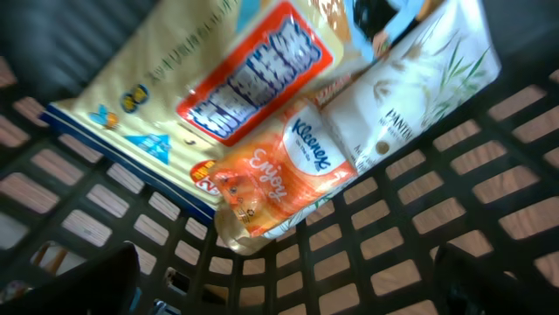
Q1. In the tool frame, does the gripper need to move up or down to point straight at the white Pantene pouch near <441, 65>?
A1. up

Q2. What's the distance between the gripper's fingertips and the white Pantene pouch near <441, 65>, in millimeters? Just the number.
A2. 147

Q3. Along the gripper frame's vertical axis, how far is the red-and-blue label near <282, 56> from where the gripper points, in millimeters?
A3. 54 up

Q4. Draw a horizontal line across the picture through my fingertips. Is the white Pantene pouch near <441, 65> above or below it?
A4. above

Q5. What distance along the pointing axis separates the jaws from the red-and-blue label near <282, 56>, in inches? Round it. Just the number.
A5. 4

